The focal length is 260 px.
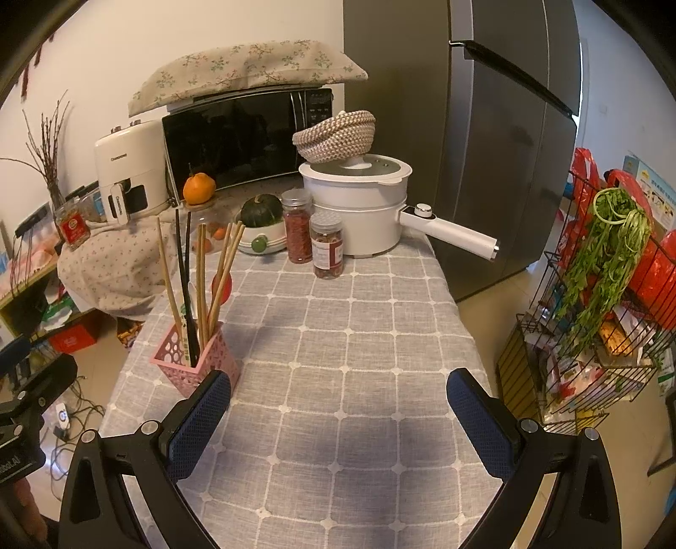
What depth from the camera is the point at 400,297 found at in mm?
455

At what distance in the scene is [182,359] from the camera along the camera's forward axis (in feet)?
0.973

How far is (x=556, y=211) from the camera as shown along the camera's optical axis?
86.4cm

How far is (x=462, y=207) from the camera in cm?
56.4

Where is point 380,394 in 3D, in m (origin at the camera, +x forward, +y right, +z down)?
(0.320, 0.053, 0.127)

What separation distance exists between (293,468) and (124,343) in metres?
0.741

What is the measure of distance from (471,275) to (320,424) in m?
0.729

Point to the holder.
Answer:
(192, 359)

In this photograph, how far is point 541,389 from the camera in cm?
38.6

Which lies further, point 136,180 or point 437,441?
point 136,180

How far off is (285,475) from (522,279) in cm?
121.3

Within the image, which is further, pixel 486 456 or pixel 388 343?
pixel 388 343

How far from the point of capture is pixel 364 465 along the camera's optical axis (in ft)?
0.816

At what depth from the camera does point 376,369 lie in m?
0.350

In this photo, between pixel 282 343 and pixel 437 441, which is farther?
pixel 282 343

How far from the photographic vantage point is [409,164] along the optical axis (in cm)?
64.8

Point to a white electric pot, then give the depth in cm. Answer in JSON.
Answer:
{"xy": [359, 211], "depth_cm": 46.1}

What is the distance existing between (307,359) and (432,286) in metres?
0.270

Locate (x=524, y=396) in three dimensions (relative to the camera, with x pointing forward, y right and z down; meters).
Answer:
(0.444, 0.413, 0.223)

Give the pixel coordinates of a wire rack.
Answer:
(592, 330)
